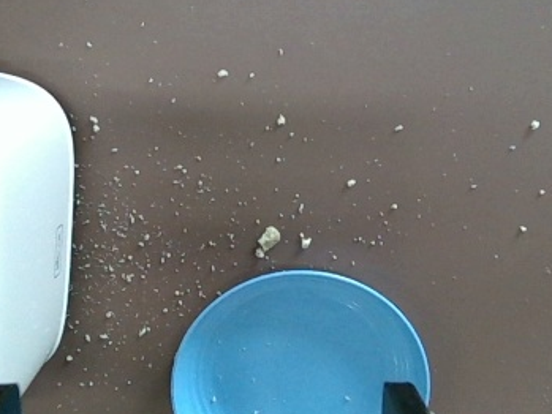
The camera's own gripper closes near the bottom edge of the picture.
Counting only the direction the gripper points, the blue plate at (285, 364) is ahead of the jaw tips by 30.8 cm.
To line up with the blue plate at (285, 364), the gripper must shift right.
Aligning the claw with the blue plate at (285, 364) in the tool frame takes 4.4 cm right and 12.2 cm down.
